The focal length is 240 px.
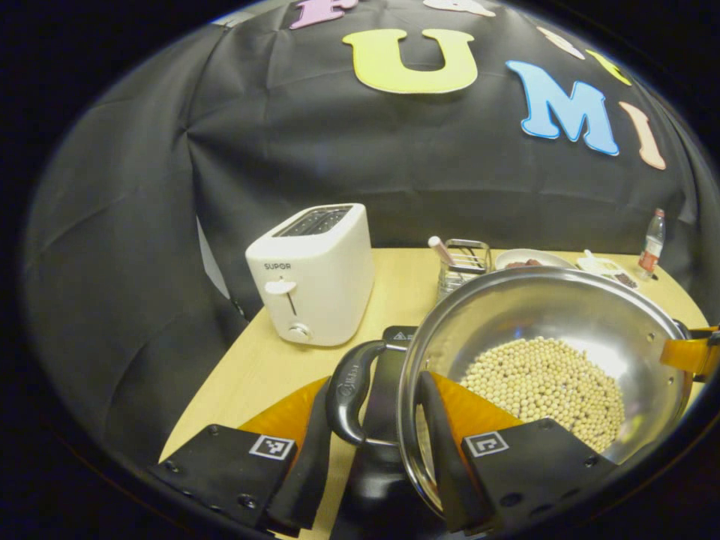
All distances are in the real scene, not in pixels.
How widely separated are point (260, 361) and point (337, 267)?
0.214 m

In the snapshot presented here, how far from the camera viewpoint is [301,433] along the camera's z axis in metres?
0.074

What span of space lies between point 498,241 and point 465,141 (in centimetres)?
31.5

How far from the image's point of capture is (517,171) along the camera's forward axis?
1.513 ft

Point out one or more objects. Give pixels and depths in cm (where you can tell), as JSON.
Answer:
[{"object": "cooktop", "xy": [386, 367], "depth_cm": 24.7}, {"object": "plate", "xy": [526, 255], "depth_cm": 48.2}, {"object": "bottle", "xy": [651, 244]}]

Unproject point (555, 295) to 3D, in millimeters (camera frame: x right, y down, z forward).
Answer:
(207, 31, 191)

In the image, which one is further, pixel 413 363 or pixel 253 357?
pixel 253 357

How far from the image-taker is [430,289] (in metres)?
0.458

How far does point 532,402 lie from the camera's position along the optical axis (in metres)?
0.131

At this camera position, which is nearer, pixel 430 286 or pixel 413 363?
pixel 413 363

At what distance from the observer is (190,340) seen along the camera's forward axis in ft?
1.738

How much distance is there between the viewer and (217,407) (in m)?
0.243

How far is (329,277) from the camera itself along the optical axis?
29.0 cm

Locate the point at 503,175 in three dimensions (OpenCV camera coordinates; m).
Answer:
(0.355, -0.271, 0.479)

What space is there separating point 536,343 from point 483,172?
0.484m

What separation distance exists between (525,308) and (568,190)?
0.535 meters

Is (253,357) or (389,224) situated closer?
(253,357)

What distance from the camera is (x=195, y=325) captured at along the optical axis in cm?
55.0
